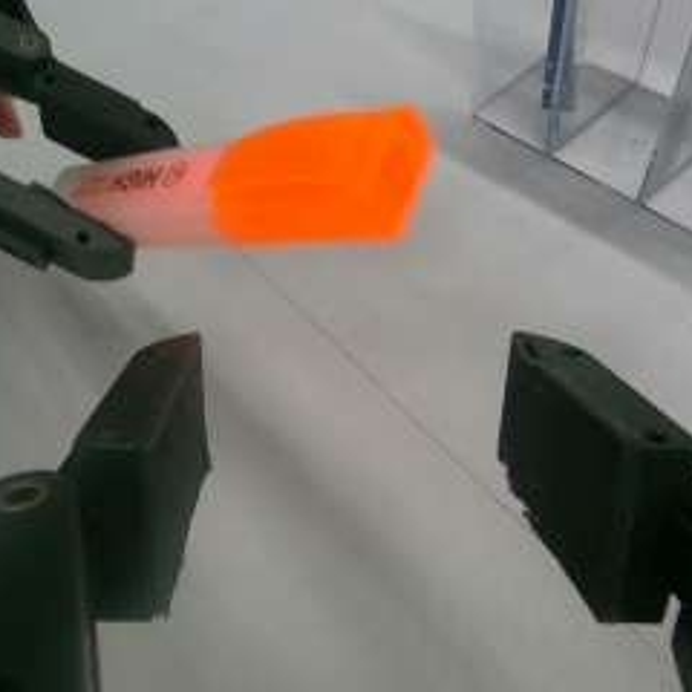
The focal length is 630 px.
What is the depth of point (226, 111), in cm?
30.5
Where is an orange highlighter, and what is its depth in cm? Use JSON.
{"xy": [315, 180], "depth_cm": 11.2}
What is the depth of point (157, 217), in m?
0.14
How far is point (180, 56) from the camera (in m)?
0.34
